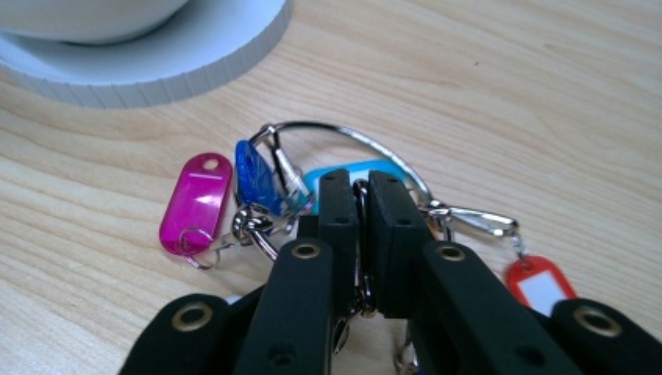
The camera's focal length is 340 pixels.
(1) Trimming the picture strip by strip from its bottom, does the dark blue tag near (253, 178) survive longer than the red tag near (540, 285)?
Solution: yes
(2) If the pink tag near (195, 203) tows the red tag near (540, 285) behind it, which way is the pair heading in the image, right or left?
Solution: left
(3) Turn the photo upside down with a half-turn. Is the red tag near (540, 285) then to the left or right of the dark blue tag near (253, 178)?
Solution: left
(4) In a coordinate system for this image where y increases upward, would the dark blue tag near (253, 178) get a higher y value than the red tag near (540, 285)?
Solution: yes
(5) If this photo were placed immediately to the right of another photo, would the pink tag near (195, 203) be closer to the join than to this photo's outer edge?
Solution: yes
